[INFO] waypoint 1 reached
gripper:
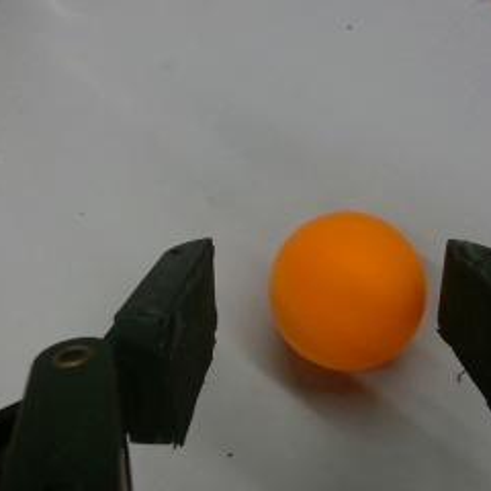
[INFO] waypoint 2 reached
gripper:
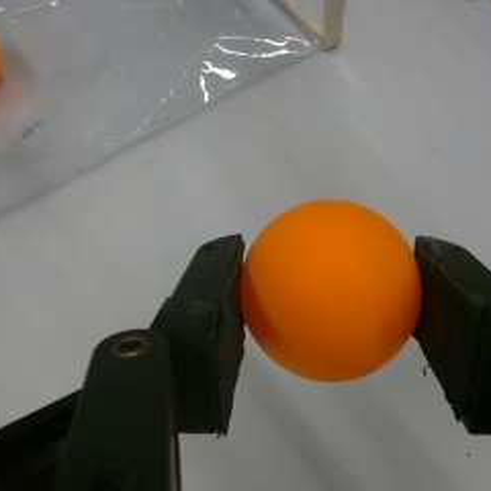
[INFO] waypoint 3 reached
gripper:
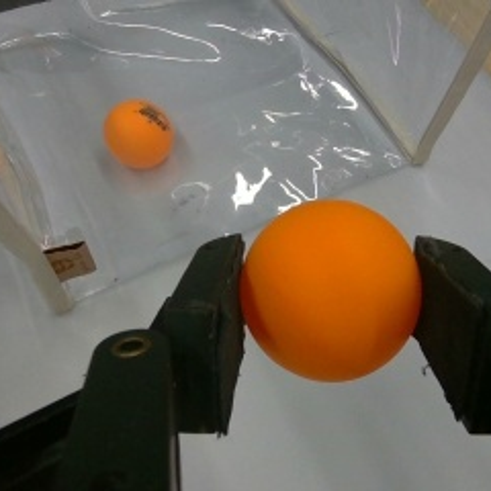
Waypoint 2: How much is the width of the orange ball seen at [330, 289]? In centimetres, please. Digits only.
3.5
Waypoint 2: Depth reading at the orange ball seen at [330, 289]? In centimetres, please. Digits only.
7.8
